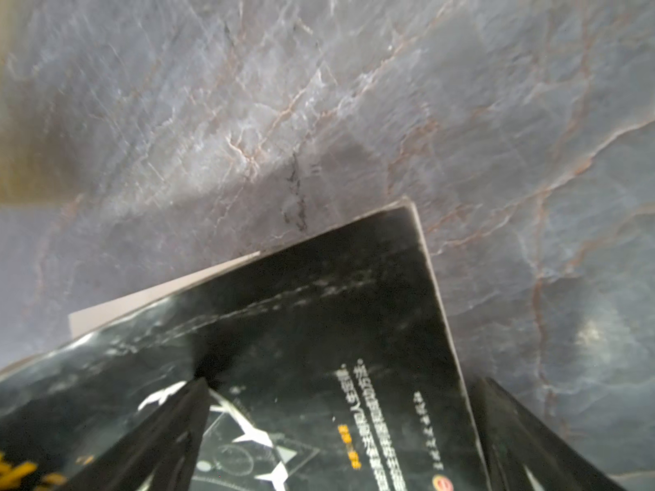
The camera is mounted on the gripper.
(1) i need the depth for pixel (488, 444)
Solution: ~84 mm
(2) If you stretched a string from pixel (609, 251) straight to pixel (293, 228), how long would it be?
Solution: ~101 mm
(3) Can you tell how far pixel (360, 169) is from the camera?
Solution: ~99 mm
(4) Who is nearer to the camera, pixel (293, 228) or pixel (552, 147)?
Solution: pixel (552, 147)
